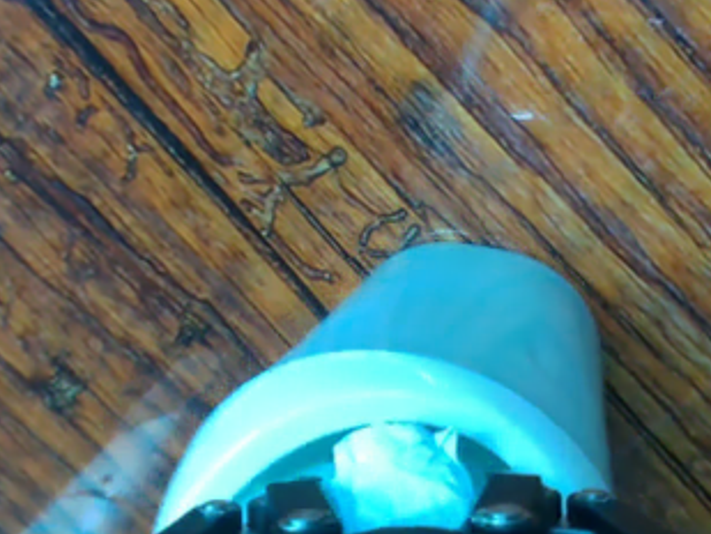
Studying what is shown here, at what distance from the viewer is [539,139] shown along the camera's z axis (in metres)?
0.37

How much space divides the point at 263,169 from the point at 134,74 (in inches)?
2.45

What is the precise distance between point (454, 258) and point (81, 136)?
0.559 feet

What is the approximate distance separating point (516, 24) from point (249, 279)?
15.4cm

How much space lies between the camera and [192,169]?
1.372 ft

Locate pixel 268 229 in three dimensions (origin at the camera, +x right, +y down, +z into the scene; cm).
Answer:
(-3.5, -1.5, 41.8)

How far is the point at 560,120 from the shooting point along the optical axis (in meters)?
0.36

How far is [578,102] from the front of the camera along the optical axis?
1.176ft

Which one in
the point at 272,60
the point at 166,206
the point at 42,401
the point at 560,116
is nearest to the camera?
the point at 560,116

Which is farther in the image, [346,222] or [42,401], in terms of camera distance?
[42,401]

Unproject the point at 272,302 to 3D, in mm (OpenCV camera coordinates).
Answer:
(-34, 15, 432)

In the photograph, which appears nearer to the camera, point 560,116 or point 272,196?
point 560,116

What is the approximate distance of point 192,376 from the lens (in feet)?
1.50

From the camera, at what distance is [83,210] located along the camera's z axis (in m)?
0.44

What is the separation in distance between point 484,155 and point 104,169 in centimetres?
15.9

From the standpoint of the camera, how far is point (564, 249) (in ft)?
1.25

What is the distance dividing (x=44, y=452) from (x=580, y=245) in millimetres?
275

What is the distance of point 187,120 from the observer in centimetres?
41.0

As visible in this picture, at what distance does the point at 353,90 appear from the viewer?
0.38 metres

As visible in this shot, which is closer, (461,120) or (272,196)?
(461,120)

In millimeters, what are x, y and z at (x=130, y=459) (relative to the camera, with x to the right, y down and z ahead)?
(-102, 87, 488)

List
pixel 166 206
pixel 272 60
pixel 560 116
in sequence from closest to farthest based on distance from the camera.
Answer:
pixel 560 116
pixel 272 60
pixel 166 206

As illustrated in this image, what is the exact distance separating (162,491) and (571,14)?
28.5 cm
